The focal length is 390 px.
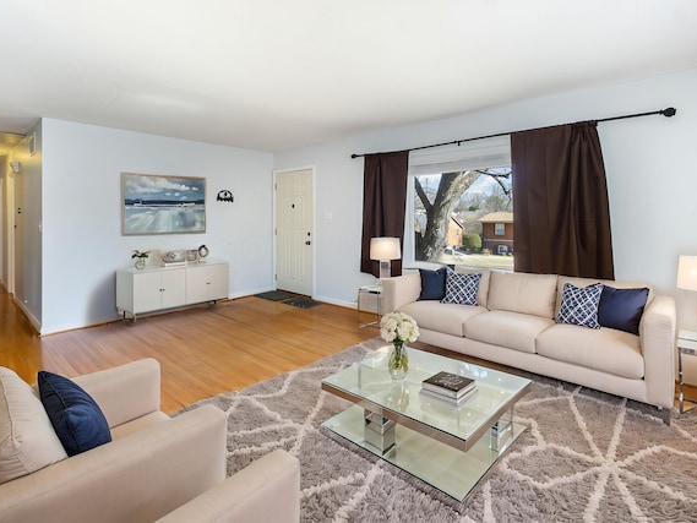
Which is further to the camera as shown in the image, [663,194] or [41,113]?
[41,113]

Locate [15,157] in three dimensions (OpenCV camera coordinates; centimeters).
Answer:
(-491, -153, 568)

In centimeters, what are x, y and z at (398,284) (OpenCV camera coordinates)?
(50, 23, 394)

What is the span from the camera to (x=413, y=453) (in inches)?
83.0

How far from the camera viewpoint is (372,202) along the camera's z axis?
16.8 feet

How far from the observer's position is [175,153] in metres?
5.44

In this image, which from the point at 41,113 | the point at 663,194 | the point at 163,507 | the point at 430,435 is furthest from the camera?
the point at 41,113

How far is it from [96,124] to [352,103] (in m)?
3.11

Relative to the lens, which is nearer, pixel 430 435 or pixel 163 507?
pixel 163 507

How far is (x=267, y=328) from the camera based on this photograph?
4574 mm

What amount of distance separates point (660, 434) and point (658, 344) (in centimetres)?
53

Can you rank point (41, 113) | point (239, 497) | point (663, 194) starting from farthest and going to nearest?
point (41, 113) > point (663, 194) > point (239, 497)

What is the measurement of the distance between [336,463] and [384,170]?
3693 millimetres

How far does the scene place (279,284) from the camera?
6.79 m

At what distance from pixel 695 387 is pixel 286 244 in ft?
17.3

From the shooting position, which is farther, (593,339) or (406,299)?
(406,299)

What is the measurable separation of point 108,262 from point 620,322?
548cm

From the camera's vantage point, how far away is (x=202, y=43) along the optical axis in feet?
8.36

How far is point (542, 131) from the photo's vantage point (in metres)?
3.74

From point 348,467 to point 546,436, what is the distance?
121cm

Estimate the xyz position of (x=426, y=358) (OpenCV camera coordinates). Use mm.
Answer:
(540, 667, 2713)

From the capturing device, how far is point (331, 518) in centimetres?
168

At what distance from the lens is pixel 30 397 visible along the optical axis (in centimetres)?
127
